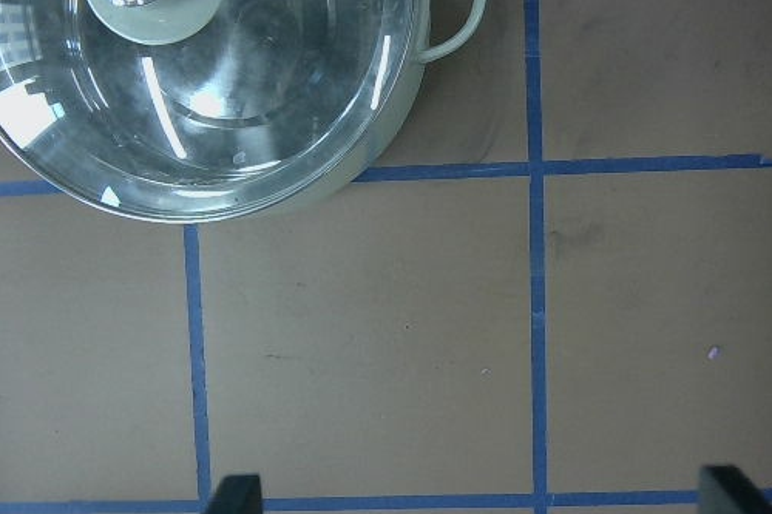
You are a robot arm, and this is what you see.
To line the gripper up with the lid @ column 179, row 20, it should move 12.0cm to the left and 13.2cm up.
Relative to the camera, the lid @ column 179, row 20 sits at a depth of 31.6cm.
